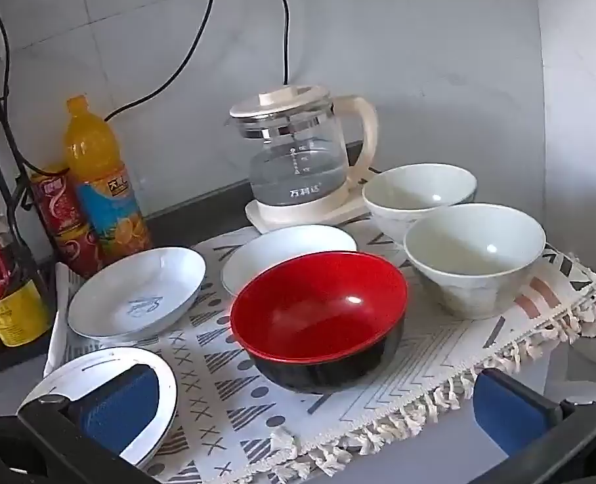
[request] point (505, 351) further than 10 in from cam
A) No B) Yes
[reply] B) Yes
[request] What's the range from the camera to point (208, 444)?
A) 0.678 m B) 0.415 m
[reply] B) 0.415 m
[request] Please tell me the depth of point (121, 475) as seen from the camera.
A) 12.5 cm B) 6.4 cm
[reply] B) 6.4 cm
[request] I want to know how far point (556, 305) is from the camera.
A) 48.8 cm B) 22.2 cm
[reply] A) 48.8 cm
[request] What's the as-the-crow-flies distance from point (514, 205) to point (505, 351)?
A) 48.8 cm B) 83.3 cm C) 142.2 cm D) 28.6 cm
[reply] B) 83.3 cm
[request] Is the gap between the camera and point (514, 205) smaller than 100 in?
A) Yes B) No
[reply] A) Yes
